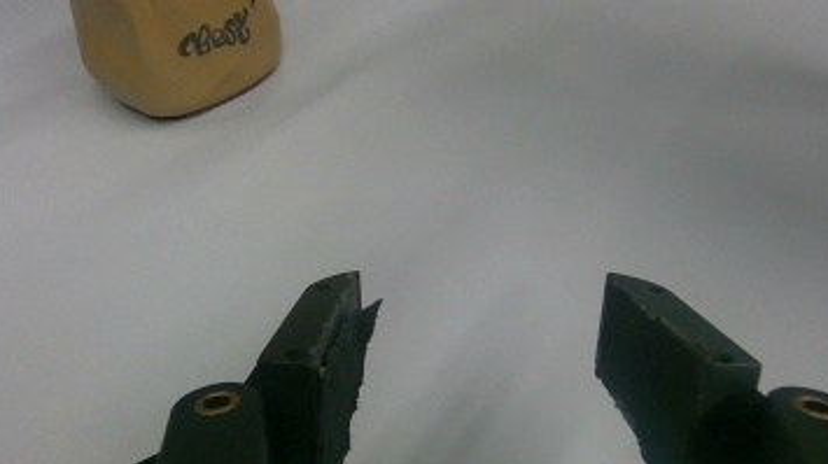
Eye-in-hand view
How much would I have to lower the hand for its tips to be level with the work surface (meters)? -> 0.060 metres
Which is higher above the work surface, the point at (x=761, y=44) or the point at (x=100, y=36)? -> The point at (x=100, y=36)
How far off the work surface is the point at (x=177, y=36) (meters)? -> 0.038 metres
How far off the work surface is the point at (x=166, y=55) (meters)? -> 0.032 metres
